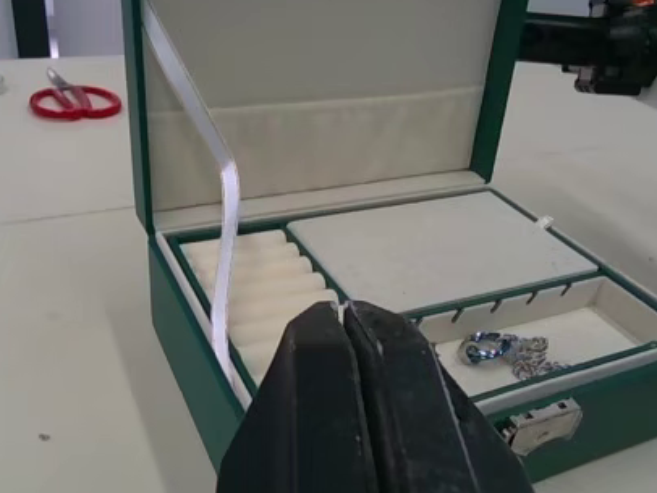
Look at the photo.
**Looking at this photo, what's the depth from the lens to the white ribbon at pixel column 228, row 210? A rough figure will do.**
roughly 29 cm

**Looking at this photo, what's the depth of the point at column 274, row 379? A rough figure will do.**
roughly 7 cm

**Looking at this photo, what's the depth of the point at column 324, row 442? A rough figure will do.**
roughly 6 cm

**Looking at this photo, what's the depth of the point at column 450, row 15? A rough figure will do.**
roughly 36 cm

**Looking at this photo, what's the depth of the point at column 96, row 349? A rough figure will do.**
roughly 33 cm

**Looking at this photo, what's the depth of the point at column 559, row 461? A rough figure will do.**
roughly 28 cm

